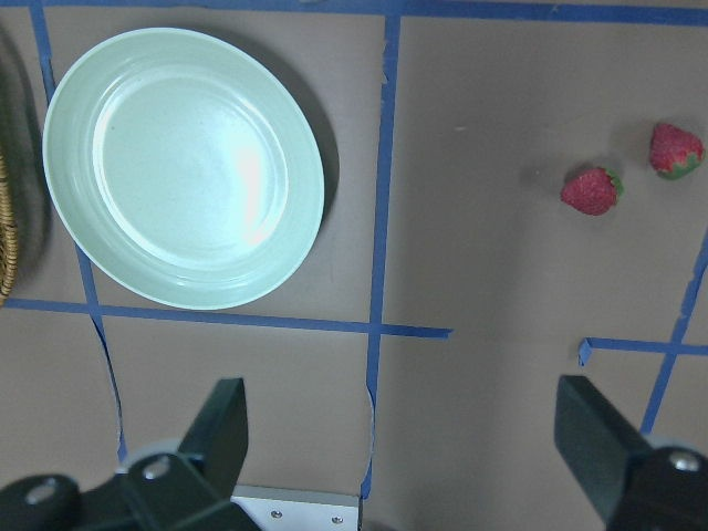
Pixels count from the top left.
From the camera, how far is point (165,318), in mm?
about 431 millimeters
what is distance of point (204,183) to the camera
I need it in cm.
about 37.4 centimeters
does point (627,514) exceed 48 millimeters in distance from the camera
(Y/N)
Y
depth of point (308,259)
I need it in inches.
about 15.7 inches
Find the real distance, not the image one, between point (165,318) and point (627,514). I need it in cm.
about 40.7 centimeters
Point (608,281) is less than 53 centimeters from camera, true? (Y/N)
Y
